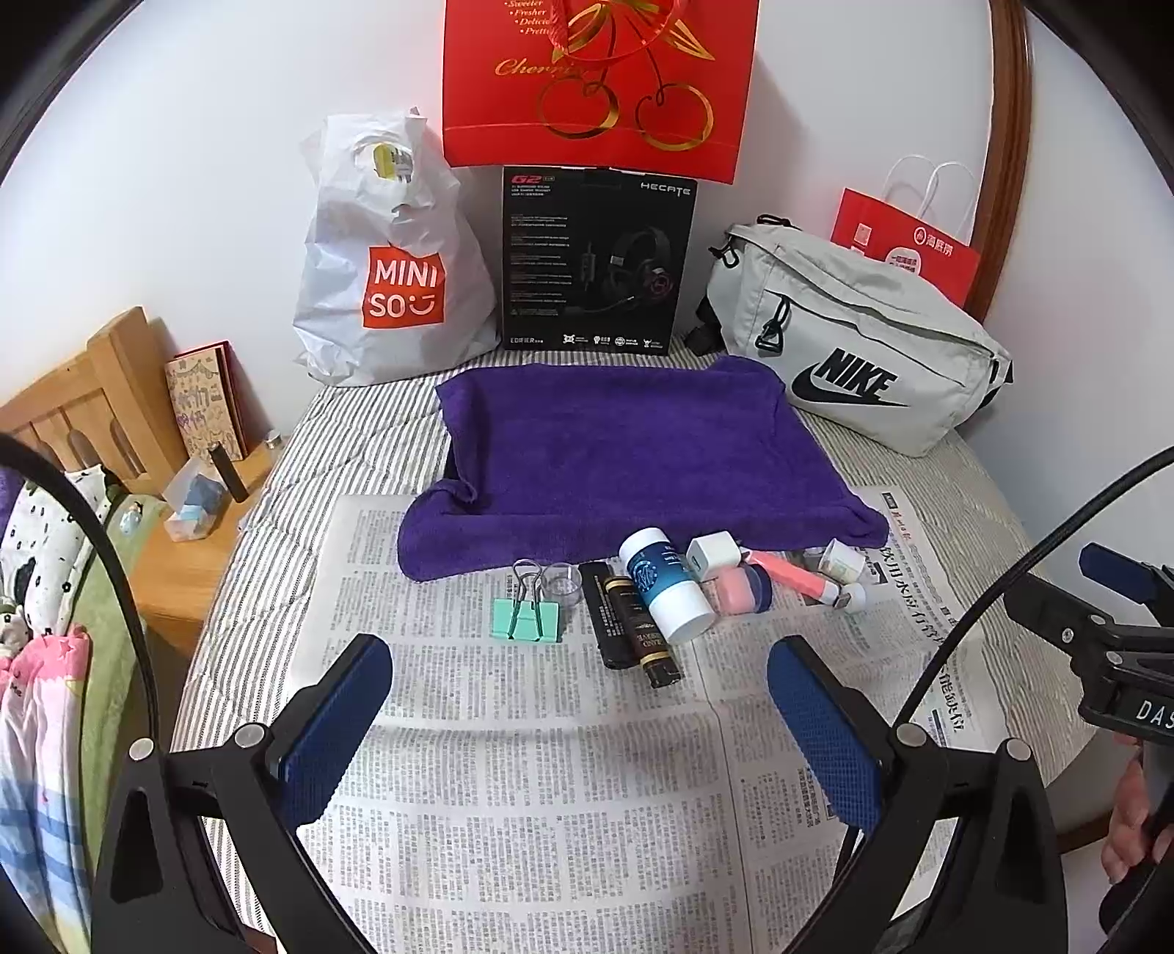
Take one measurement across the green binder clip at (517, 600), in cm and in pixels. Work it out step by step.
True size ≈ 3.8 cm
Endpoints: (493, 600), (553, 601)
Size in pixels = √((553 − 493)² + (601 − 600)²) = 60 px
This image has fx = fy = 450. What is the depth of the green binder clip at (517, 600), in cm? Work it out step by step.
Distance = focal length × true size ÷ size in pixels = 450 × 3.8 ÷ 60 = 28.5 cm
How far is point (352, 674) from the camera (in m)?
0.086
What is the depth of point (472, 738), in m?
0.226
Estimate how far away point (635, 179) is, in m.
0.379
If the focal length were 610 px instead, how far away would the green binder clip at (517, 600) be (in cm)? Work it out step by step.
Distance = focal length × true size ÷ size in pixels = 610 × 3.8 ÷ 60 = 38.6 cm
